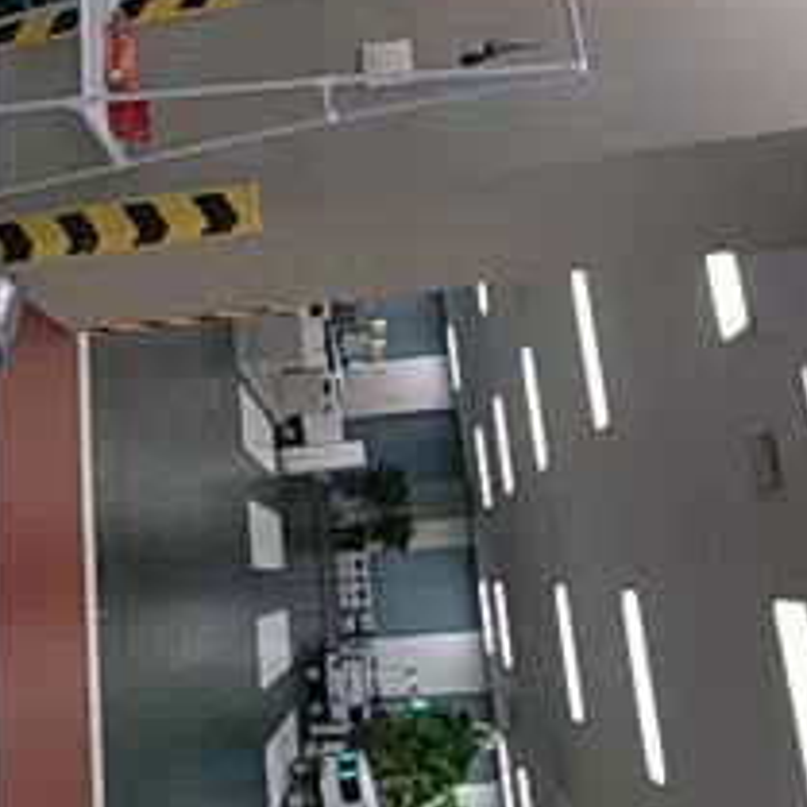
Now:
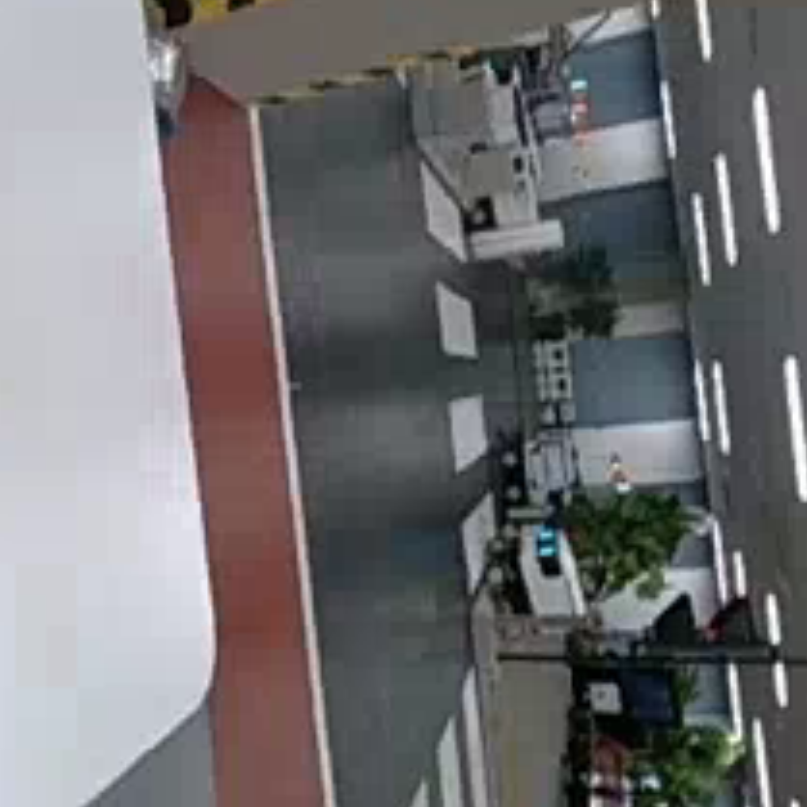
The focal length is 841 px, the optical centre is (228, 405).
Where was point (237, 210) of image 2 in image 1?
[59, 433]
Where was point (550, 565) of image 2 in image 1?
[350, 790]
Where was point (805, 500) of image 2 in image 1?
[578, 723]
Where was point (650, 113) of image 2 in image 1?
[439, 350]
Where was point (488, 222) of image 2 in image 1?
[297, 438]
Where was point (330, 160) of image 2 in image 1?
[154, 381]
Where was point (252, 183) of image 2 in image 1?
[77, 405]
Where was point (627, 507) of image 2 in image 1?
[423, 725]
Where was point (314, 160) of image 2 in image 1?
[139, 381]
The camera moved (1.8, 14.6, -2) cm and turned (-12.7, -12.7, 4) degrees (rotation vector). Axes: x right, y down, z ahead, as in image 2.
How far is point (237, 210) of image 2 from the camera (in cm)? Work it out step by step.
Same point in image 1: (59, 433)
Lens distortion: small
Corrected for the turn = (59, 433) rotated by (12.7, 12.7, -4) degrees = (243, 251)
Parallax in y = 251 − 210 = 41 px
Pixels from centre = 251 − 405 = -154 px
Depth = (focal length × move down − pixels from centre × move ahead) / parallax = (841 × 14.6 − (-154) × (-2)) / 41 = (12278.6 − 308) / 41 = 11970.6 / 41 = 292.0 cm
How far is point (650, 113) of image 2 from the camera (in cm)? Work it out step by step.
Same point in image 1: (439, 350)
Lens distortion: small
Corrected for the turn = (439, 350) rotated by (12.7, 12.7, -4) degrees = (656, 118)
Parallax in x = 656 − 650 = 6 px, too small to triangulate
Depth ≈ 1223.3 cm
